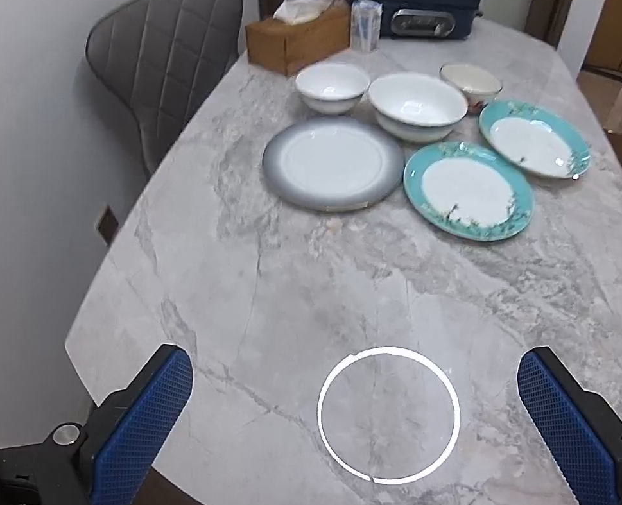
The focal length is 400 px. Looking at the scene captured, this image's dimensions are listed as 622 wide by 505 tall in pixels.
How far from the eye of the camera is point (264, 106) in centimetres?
67.7

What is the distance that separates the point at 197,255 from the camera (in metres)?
0.49

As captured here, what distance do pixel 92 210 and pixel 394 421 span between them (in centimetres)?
102.1

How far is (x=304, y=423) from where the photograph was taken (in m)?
0.37

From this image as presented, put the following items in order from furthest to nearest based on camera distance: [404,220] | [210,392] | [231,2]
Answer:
[231,2] > [404,220] > [210,392]

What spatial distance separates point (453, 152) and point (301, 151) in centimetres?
23.1

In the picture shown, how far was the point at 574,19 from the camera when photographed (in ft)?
4.58

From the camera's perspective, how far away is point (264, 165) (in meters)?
0.56

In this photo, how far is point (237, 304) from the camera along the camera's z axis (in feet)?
1.48

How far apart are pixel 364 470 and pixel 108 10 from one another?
3.836 feet

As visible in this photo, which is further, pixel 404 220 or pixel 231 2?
pixel 231 2

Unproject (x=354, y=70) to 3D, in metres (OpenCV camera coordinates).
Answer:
(0.068, -0.311, 0.633)

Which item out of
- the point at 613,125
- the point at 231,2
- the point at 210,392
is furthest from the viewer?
the point at 613,125

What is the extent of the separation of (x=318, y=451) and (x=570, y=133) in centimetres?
64.9

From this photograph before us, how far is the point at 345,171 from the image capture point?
21.55 inches

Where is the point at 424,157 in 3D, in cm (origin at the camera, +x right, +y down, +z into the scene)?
(16.5, -14.0, 56.0)

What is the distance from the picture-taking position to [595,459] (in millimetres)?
62

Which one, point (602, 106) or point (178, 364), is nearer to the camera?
point (178, 364)

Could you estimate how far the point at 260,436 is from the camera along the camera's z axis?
1.183ft

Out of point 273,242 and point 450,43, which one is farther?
point 450,43

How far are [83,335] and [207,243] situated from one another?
0.20 m

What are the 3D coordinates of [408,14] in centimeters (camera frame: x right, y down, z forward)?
(20.9, -54.1, 77.2)

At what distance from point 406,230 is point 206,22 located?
83.6 cm
